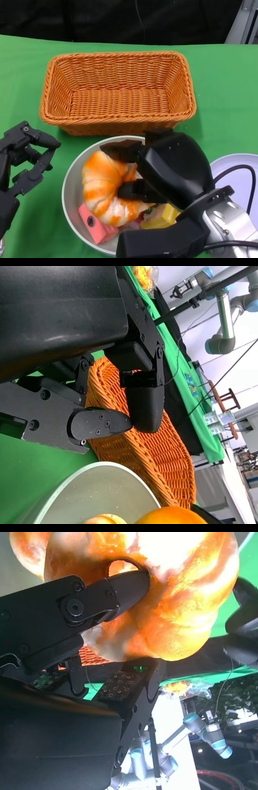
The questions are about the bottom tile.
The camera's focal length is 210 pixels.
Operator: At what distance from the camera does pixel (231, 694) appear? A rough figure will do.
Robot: 143 inches
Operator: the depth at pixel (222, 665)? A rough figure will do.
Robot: 38 inches
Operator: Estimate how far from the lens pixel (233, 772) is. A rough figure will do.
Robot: 178 inches
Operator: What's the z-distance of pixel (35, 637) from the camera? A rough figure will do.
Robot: 3 inches
